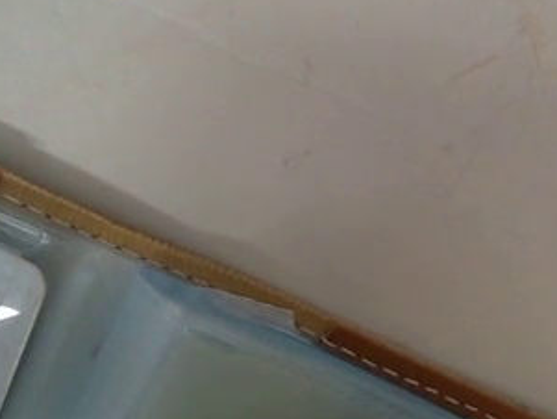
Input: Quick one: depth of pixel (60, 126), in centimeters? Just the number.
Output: 9
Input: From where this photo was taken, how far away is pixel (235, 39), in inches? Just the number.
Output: 4
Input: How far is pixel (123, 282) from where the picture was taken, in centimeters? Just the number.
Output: 9
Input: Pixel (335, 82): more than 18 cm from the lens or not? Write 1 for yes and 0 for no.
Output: 0
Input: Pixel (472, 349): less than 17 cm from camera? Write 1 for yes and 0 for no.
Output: 1
